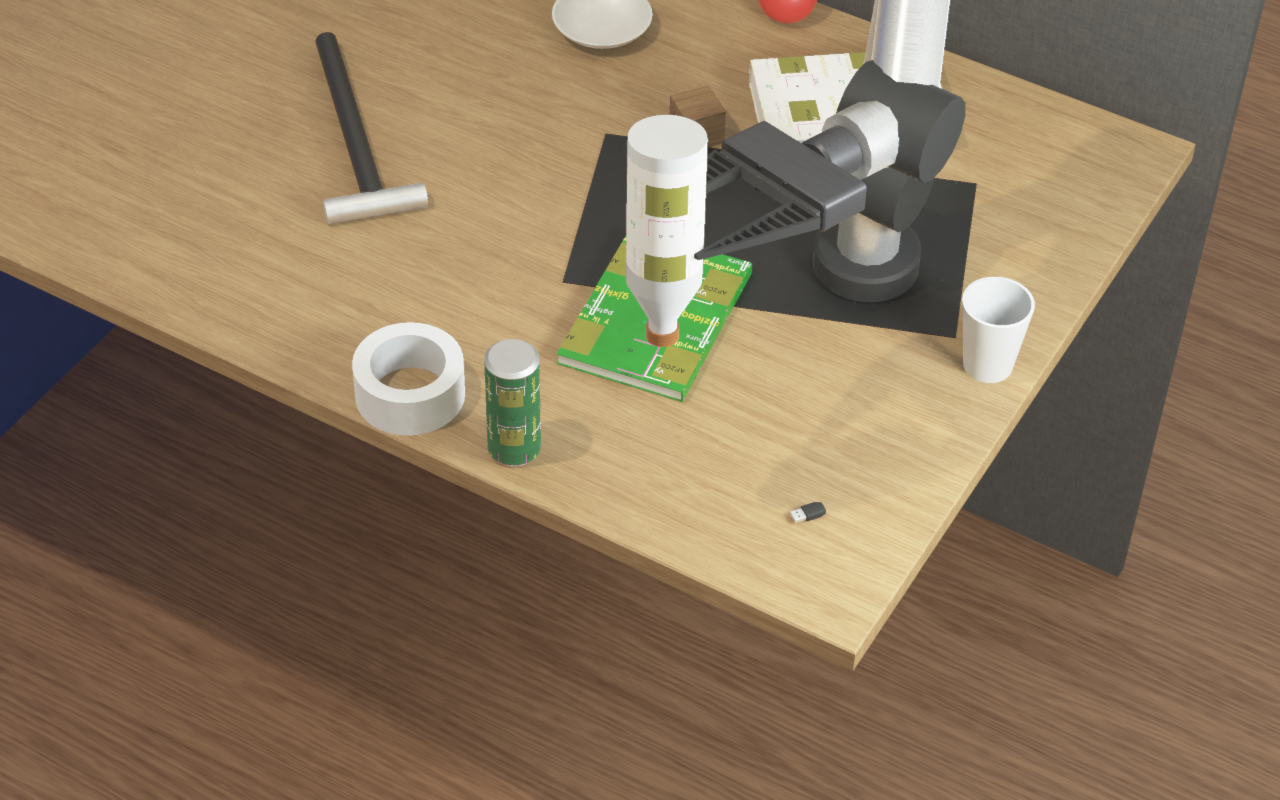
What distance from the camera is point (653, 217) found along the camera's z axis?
2.20 metres

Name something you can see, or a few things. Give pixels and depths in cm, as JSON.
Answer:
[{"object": "cube", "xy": [701, 111], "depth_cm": 282.7}, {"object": "USB stick", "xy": [808, 512], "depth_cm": 248.6}]

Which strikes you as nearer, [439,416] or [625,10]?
[439,416]

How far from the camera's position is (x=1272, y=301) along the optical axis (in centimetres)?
395.8

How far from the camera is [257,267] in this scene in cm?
271.6

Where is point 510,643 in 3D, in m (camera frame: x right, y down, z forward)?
(-0.176, 0.331, 3.481)

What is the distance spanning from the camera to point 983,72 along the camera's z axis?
295.6 cm

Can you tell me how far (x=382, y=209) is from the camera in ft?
9.05

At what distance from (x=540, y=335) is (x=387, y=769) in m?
0.90

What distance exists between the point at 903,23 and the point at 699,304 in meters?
0.42

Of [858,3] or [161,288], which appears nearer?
[161,288]

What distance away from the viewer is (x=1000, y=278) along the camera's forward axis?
2594 millimetres

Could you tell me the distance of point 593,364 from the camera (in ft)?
8.55

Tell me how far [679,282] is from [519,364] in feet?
0.84

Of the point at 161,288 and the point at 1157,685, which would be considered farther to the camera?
the point at 1157,685

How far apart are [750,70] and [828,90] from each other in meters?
0.10

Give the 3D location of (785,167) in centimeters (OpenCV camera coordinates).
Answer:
(13.2, -21.0, 231.4)

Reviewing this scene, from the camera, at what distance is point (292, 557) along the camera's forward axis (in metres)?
3.58
